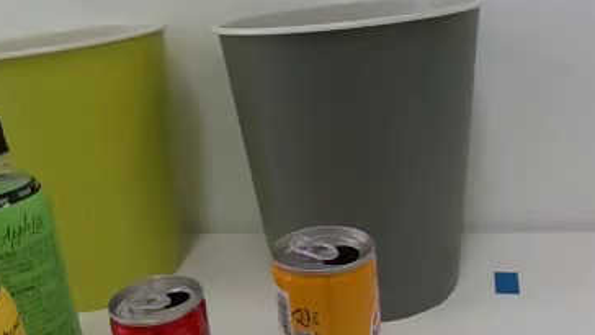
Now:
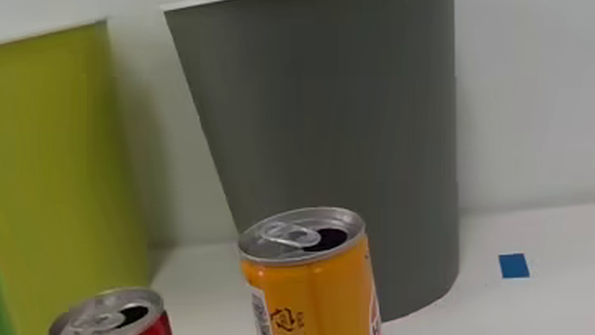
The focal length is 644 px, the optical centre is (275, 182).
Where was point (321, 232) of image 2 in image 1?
[338, 248]
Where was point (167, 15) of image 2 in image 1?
[221, 37]
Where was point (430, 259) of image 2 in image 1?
[432, 270]
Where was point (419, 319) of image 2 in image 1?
[416, 322]
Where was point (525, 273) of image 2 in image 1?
[516, 290]
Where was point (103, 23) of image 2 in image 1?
[161, 33]
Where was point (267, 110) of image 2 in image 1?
[301, 130]
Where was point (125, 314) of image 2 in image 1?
[170, 297]
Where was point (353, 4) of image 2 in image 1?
[386, 48]
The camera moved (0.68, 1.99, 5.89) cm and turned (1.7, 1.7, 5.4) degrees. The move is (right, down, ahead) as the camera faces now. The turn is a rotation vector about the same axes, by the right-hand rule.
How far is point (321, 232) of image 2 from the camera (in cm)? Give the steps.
Match in image 1: (338, 248)
Lens distortion: small
Corrected for the turn = (338, 248) rotated by (-1.7, -1.7, -5.4) degrees = (326, 262)
Disparity in y = 262 - 232 = 30 px
Pixels from centre = 262 - 182 = 80 px
Depth = (focal length * move down - pixels from centre * move ahead) / disparity = (644 * 1.99 - 80 * 5.89) / 30 = (1281.56 - 471.2) / 30 = 810.36 / 30 = 27.0 cm
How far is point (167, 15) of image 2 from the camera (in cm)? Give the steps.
Match in image 1: (221, 37)
Lens distortion: small
Corrected for the turn = (221, 37) rotated by (-1.7, -1.7, -5.4) degrees = (190, 63)
Disparity in y = 63 - 15 = 48 px
Pixels from centre = 63 - 182 = -119 px
Depth = (focal length * move down - pixels from centre * move ahead) / disparity = (644 * 1.99 - (-119) * 5.89) / 48 = (1281.56 - (-700.91)) / 48 = 1982.47 / 48 = 41.3 cm
